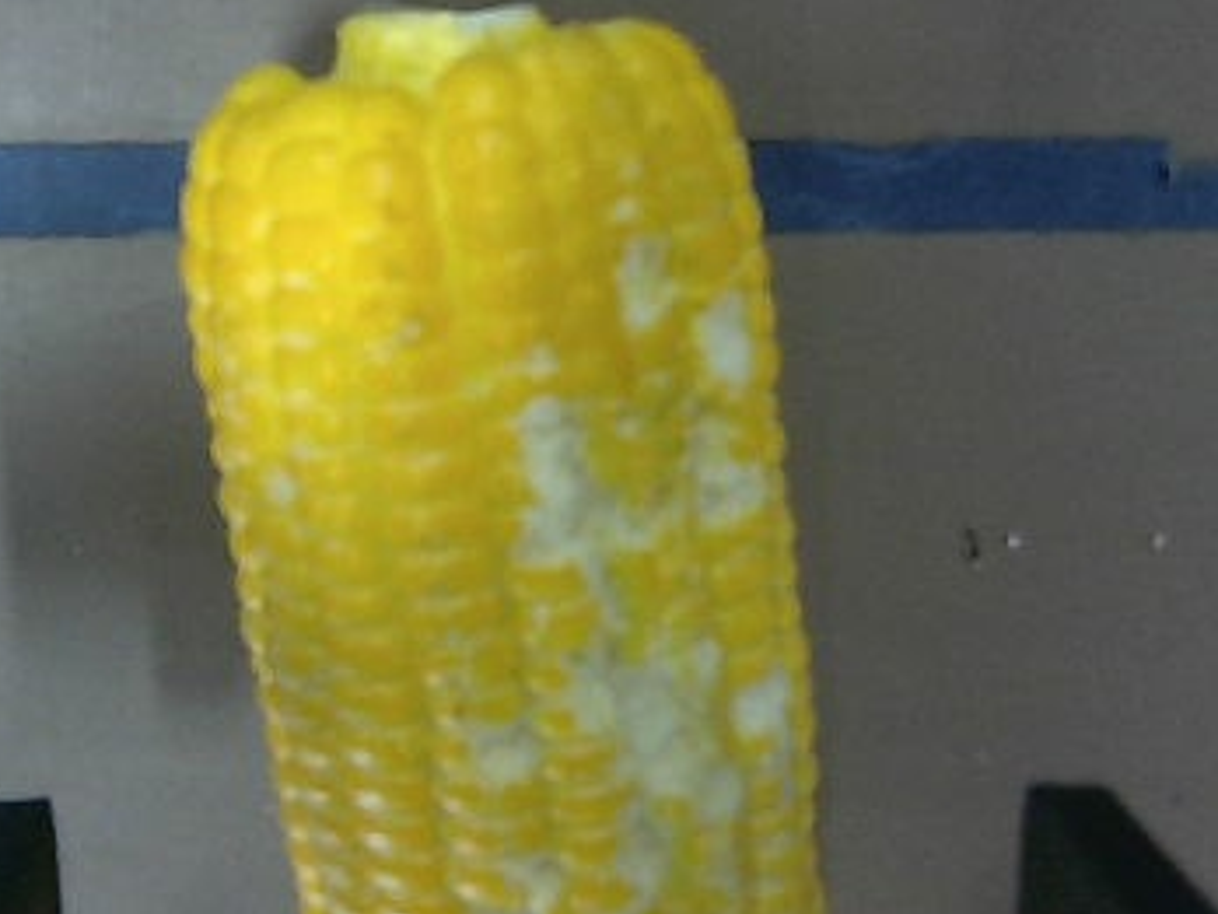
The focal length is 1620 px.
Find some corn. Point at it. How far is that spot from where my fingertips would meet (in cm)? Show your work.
Where the fingertips would meet: pixel (527, 837), depth ≈ 16.0 cm
Corn: pixel (474, 250), depth ≈ 12.7 cm
Ahead = object depth - fingertip depth = 12.7 - 16.0 = -3.3 cm
Right of the fingertips ≈ -0.7 cm
Down from the fingertips ≈ -5.8 cm
Straight-line distance = √(ahead² + right² + down²) = √((-3.3)² + (-0.7)² + (-5.8)²) = 6.7 cm
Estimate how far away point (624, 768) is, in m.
0.132
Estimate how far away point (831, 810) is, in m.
0.182
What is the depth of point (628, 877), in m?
0.134
